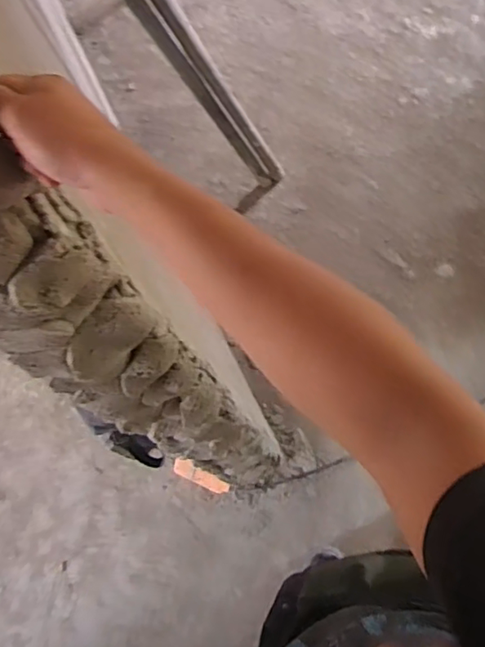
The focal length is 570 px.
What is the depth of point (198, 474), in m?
1.572
